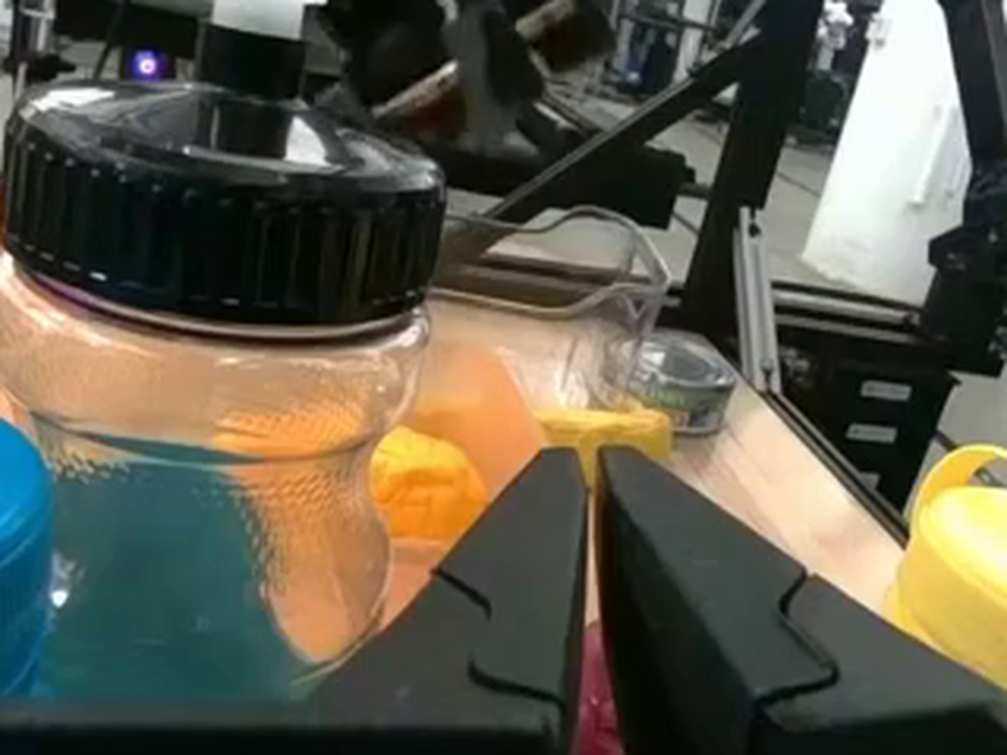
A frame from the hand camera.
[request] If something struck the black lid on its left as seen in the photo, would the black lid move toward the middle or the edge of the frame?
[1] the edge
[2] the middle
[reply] 2
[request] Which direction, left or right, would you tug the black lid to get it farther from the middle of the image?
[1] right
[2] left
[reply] 2
